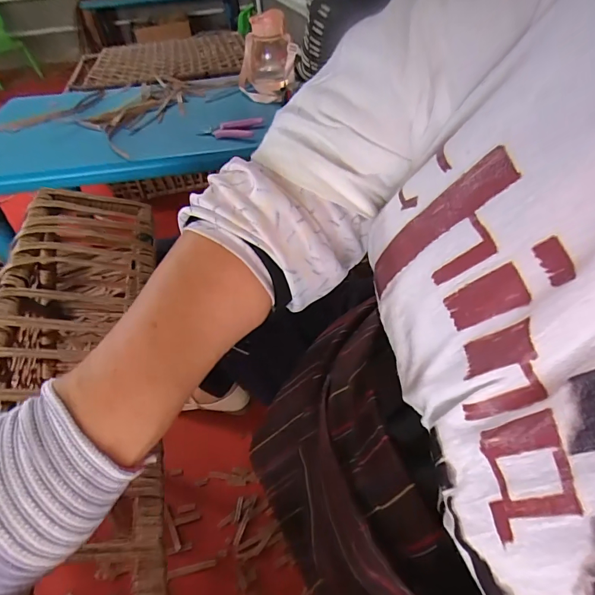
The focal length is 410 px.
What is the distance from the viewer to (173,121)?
95.1 cm

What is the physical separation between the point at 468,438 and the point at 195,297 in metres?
0.150

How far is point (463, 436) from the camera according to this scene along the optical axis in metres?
0.179

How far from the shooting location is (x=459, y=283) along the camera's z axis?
185mm

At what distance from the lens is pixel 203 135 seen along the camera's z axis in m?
0.900

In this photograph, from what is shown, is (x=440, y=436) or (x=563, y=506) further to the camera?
(x=440, y=436)

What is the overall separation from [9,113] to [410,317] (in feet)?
4.304

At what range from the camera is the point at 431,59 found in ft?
0.641

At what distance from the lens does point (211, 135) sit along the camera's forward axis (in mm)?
886

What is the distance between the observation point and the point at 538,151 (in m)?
0.155

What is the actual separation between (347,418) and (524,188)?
230mm

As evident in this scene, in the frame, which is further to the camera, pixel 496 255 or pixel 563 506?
pixel 496 255

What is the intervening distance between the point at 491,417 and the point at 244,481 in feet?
2.622

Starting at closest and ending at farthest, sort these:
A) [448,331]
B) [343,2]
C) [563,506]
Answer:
[563,506] → [448,331] → [343,2]

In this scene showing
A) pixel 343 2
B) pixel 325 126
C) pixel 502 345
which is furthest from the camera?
pixel 343 2

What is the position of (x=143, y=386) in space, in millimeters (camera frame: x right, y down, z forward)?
(-74, 43, 197)

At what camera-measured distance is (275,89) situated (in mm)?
1012

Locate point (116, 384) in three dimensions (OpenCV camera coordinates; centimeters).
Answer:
(-8.5, 4.1, 19.2)

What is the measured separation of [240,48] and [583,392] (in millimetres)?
1523

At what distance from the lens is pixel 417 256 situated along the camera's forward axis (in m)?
0.202

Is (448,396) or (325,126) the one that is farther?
(325,126)

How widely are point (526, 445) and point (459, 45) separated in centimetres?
17.6

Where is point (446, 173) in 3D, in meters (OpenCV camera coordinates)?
(0.070, -0.058, 0.187)
